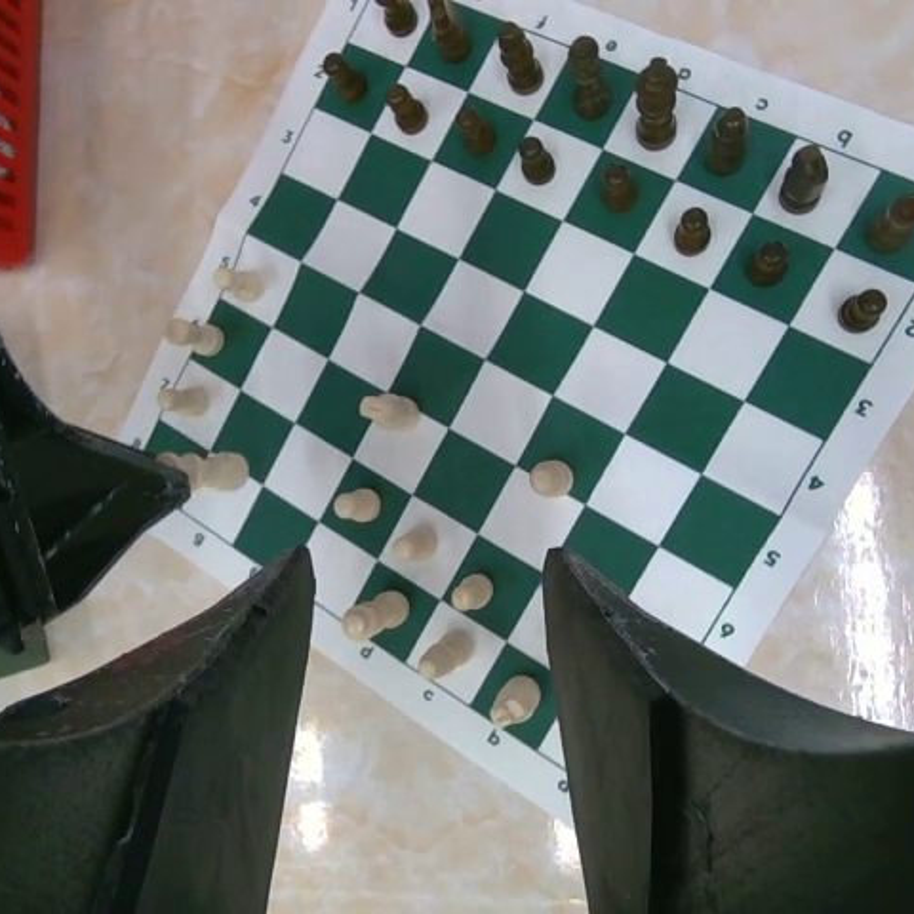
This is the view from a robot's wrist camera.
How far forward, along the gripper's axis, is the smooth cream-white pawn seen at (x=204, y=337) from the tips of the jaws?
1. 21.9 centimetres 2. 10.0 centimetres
1
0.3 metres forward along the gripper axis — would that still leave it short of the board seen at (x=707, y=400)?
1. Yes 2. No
2
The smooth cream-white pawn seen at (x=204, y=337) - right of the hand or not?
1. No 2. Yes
1
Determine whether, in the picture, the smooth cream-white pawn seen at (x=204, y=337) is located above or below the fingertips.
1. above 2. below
1
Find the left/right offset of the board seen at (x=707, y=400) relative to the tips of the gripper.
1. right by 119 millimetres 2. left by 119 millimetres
1
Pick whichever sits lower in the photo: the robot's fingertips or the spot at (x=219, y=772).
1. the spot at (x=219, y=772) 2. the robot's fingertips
1
